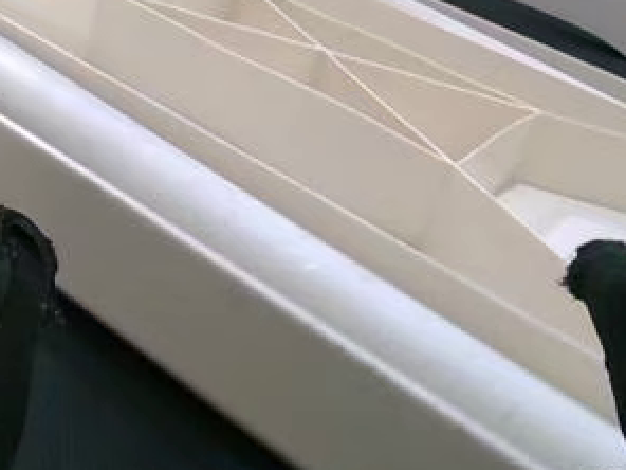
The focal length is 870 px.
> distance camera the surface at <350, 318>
Its depth is about 6.2 in.
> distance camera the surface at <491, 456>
Its depth is about 5.7 in.
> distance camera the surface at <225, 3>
Its depth is about 15.2 in.
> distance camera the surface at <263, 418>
Its depth is about 6.7 in.
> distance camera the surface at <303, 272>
Its depth is about 6.4 in.
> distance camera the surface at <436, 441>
Its depth is about 5.9 in.
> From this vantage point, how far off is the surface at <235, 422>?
6.9 in or so.
